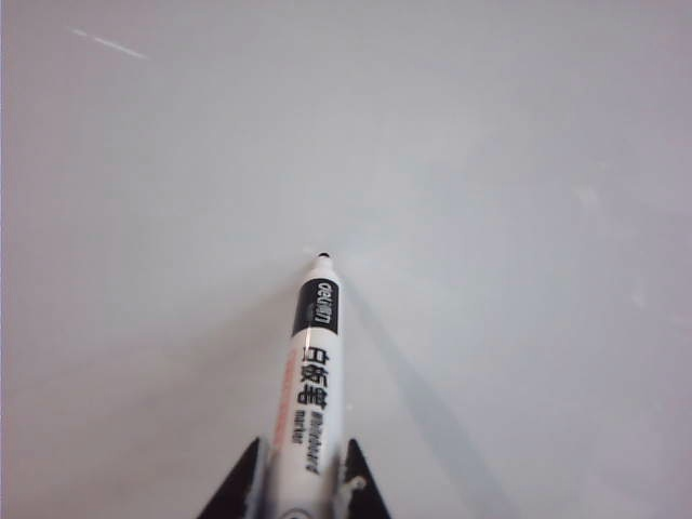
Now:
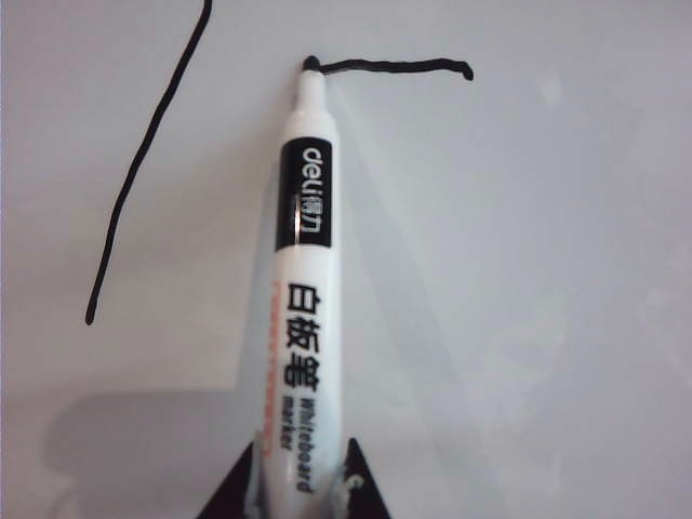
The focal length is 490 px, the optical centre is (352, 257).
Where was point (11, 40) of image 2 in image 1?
[184, 305]
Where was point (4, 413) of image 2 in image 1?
out of view
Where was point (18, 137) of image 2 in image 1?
[187, 371]
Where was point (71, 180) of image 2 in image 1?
[225, 399]
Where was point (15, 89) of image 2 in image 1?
[186, 337]
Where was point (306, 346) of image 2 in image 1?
moved
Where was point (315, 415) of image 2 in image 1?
moved
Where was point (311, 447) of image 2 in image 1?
moved
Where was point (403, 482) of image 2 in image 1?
out of view
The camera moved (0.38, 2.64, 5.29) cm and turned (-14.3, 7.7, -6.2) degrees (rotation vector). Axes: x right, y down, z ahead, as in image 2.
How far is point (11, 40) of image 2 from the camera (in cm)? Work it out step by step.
In image 1: (184, 305)
Lens distortion: small
Corrected for the turn = (184, 305) rotated by (14.3, -7.7, 6.2) degrees = (106, 158)
Parallax in y = 158 − 40 = 118 px
Pixels from centre = 158 − 257 = -99 px
Depth = (focal length × move down − pixels from centre × move ahead) / parallax = (490 × 2.64 − (-99) × 5.29) / 118 = (1293.6 − (-523.71)) / 118 = 1817.31 / 118 = 15.4 cm
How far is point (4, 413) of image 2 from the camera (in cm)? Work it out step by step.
In image 1: out of view, so can't triangulate
Depth ≈ 18.7 cm
